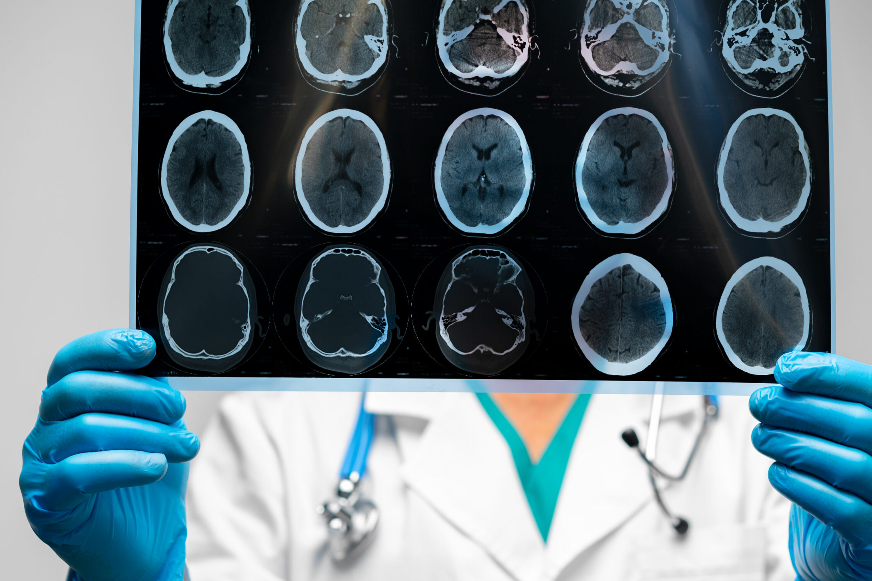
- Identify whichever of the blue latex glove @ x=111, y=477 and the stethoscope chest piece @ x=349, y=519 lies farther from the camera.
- The stethoscope chest piece.
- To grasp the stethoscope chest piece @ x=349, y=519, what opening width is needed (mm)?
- 44 mm.
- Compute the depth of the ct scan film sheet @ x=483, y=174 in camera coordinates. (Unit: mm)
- 413 mm.
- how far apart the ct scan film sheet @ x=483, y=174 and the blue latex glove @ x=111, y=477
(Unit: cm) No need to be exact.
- 27 cm.
